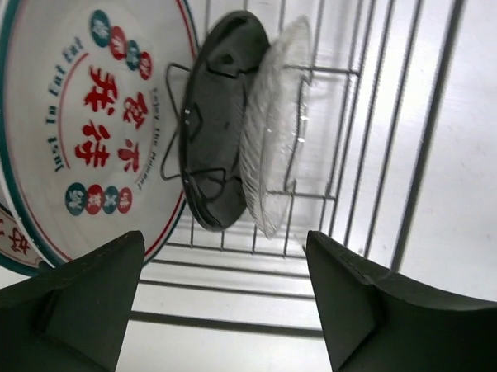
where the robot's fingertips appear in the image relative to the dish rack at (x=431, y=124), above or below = below
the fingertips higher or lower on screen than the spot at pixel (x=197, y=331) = higher
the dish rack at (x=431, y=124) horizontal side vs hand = right
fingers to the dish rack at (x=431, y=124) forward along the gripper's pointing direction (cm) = 16.1
